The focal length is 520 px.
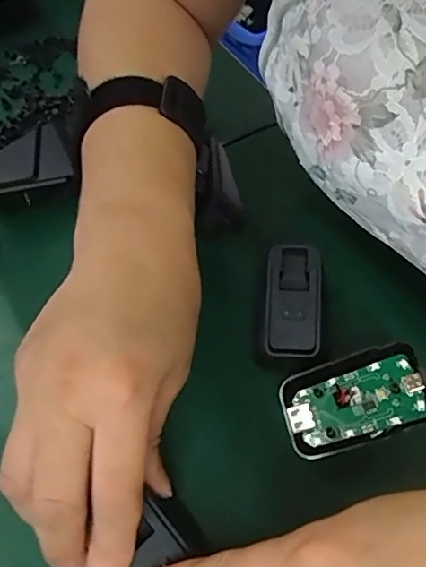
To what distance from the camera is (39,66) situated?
1.528 feet

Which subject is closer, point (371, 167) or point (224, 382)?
point (371, 167)

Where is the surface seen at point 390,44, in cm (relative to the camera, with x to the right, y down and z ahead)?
(6.5, -8.7, 18.8)

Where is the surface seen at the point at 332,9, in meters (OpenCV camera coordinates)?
(0.045, -0.101, 0.193)

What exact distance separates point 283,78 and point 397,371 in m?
0.147

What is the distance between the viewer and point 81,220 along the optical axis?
24.6cm

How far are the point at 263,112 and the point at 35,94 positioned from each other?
0.185m

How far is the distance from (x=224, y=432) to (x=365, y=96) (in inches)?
7.02

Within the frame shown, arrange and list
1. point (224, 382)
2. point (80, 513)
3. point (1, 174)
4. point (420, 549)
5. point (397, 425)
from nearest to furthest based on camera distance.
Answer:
1. point (420, 549)
2. point (80, 513)
3. point (397, 425)
4. point (224, 382)
5. point (1, 174)

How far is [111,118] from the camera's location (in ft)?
0.867

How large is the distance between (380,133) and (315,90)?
32 millimetres

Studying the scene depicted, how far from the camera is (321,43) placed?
0.198m

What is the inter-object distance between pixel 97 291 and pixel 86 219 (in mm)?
43

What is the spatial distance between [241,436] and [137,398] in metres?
0.104

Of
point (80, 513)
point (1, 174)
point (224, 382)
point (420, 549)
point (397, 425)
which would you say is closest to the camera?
point (420, 549)

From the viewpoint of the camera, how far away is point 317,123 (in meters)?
0.214

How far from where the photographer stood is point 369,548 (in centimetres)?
15.7

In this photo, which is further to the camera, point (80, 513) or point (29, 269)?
point (29, 269)

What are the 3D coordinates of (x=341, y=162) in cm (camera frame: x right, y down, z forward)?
(5.3, -4.9, 21.1)

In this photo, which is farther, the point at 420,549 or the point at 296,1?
the point at 296,1

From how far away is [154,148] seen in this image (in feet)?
0.826

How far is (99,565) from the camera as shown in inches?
7.68

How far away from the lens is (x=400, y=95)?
188 millimetres
